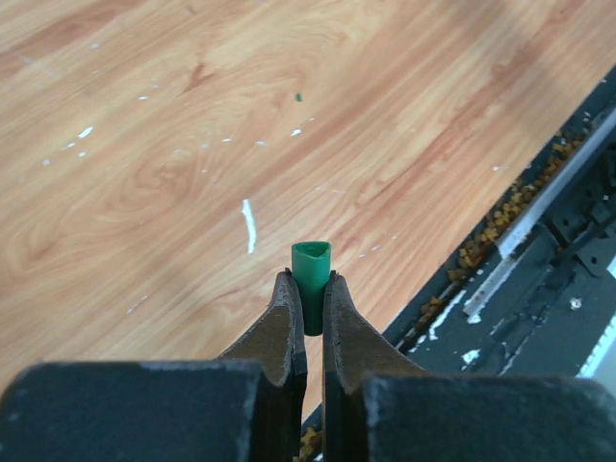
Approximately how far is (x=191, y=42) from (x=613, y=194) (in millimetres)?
356

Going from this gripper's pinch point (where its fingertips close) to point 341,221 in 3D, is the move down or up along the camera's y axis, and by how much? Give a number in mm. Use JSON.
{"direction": "up", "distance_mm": 25}

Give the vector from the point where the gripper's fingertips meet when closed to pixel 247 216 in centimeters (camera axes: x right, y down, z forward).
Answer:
(-4.0, -2.8, 11.1)

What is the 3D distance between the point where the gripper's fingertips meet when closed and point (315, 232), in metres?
0.124

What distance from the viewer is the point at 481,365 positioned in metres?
0.292

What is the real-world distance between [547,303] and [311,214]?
0.656ft

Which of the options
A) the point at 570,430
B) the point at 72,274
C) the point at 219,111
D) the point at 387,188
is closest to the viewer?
the point at 570,430

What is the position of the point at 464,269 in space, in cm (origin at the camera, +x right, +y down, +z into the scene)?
(11.8, 2.9, 31.0)

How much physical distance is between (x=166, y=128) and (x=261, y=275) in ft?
0.348

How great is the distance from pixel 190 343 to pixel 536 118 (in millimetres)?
327

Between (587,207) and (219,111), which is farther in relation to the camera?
(587,207)

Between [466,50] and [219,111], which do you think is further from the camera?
[466,50]

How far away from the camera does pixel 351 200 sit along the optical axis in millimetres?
283

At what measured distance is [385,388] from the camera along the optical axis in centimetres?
3.4

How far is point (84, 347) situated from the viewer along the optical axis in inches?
8.74

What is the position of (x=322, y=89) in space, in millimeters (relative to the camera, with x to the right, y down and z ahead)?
(11, -98, 291)

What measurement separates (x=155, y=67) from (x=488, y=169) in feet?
0.822

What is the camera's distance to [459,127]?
32.2cm

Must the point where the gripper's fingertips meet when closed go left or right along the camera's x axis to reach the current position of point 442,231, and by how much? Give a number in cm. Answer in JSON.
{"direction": "right", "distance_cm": 9.5}

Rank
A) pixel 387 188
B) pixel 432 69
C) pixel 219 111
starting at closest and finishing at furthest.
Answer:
pixel 219 111
pixel 387 188
pixel 432 69

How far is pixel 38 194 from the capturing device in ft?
0.746

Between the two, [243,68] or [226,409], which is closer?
[226,409]

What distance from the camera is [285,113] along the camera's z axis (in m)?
0.279

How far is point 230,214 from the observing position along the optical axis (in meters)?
0.257

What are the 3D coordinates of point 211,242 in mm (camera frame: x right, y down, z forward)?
(-58, 7, 251)

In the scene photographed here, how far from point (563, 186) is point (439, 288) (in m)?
0.154

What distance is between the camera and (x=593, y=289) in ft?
1.083
